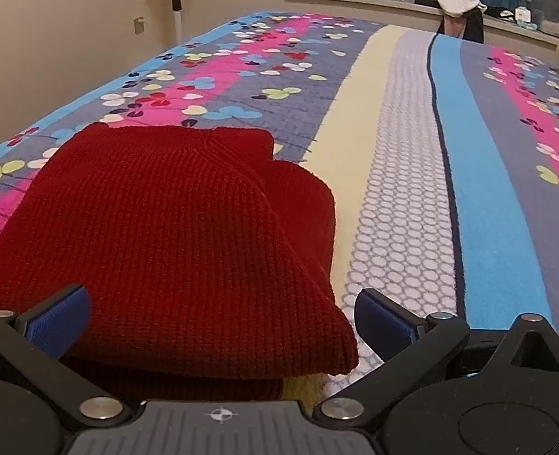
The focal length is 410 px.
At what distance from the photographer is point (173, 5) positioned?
1.867m

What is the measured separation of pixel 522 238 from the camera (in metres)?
0.405

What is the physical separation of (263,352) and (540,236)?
379 millimetres

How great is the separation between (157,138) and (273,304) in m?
0.227

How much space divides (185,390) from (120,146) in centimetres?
22.7

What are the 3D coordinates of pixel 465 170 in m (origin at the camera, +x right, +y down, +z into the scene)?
(0.262, -0.074, 0.527)

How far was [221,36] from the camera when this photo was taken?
42.86 inches

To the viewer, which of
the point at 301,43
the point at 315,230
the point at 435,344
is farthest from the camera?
the point at 301,43

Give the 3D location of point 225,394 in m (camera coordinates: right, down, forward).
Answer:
(-0.028, 0.095, 0.218)

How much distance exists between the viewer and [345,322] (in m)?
0.218

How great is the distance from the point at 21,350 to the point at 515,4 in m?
2.816

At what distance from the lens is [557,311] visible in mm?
319

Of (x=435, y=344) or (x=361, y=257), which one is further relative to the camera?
(x=361, y=257)

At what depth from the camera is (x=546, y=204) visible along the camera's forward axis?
0.469 metres

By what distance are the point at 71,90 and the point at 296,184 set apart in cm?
163.5

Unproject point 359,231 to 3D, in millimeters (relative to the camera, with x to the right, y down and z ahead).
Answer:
(79, 5, 402)

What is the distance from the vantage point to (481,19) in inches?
65.46

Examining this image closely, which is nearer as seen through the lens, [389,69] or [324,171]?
[324,171]

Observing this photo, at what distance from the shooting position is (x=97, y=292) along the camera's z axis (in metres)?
0.218

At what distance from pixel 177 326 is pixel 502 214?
1.322 ft

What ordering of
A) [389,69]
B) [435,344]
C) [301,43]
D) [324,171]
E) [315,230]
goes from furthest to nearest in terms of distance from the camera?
[301,43] → [389,69] → [324,171] → [315,230] → [435,344]

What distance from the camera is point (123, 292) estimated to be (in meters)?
0.222

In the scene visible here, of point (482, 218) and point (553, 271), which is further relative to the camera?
point (482, 218)
